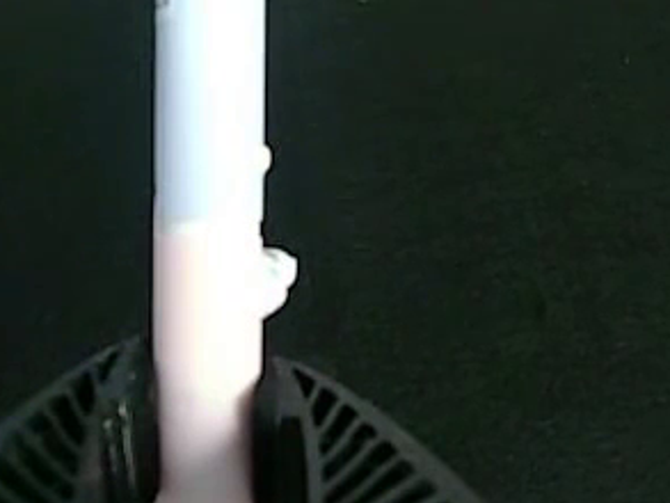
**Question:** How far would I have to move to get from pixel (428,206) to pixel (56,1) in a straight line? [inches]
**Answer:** Pixel (56,1) lies at a distance from pixel (428,206) of about 6.9 in.

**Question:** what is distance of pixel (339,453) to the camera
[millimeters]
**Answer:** From the lens, pixel (339,453) is about 115 mm away.

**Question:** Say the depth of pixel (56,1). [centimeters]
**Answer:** In this image, the depth of pixel (56,1) is roughly 41.9 cm.

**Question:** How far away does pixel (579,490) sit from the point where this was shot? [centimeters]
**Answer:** In camera coordinates, pixel (579,490) has a depth of 35.9 cm.

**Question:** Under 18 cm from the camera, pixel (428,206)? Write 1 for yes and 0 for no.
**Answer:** 0

